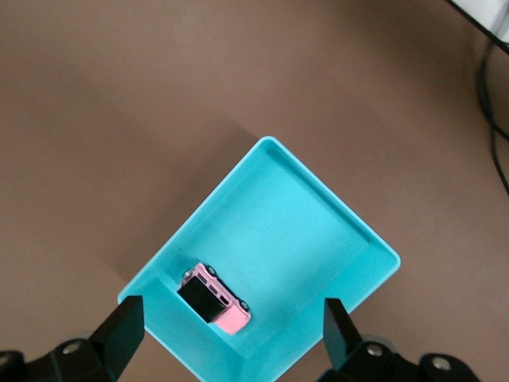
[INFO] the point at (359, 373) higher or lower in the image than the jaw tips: Lower
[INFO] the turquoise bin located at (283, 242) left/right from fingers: Right 0.058 meters
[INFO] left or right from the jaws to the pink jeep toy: Left
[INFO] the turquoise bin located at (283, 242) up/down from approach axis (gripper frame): Down 0.060 meters
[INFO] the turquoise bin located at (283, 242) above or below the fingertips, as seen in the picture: Above
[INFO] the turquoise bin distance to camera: 0.501 meters
